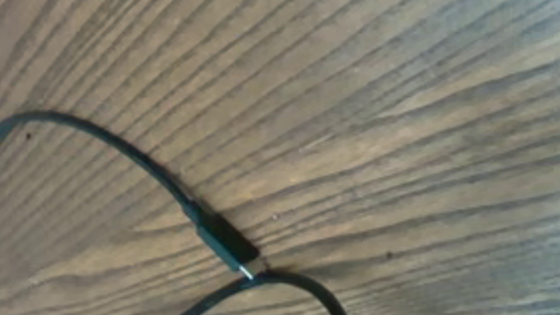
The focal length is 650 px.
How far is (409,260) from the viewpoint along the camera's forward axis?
21.4 cm

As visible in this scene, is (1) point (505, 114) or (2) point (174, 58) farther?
(2) point (174, 58)

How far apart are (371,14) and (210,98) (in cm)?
7.7

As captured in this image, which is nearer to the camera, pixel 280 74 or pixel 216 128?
pixel 280 74

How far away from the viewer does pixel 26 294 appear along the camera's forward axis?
36.2 cm

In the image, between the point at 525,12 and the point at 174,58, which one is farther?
the point at 174,58

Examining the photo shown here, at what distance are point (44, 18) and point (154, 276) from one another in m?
0.12

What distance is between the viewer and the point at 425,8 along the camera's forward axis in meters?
0.19

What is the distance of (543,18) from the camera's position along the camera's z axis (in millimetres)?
168

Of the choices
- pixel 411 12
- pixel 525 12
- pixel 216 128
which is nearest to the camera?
pixel 525 12

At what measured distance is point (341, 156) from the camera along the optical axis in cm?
21.9

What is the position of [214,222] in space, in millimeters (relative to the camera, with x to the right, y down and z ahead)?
(-25, 25, 263)

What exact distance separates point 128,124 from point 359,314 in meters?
0.12

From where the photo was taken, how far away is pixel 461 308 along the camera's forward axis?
0.679 feet

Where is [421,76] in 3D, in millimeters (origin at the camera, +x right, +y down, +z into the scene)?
(44, -25, 194)

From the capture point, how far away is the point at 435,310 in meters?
0.21

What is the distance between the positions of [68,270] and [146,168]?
0.292 feet

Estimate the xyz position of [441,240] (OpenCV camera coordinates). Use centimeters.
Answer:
(5.2, 2.7, 20.5)

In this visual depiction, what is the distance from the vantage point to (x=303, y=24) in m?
0.21

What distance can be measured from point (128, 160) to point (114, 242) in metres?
0.04

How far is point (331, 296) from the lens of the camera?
0.780 ft

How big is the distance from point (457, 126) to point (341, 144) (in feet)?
0.14

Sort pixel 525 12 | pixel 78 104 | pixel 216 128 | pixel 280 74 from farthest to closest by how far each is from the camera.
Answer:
pixel 78 104, pixel 216 128, pixel 280 74, pixel 525 12
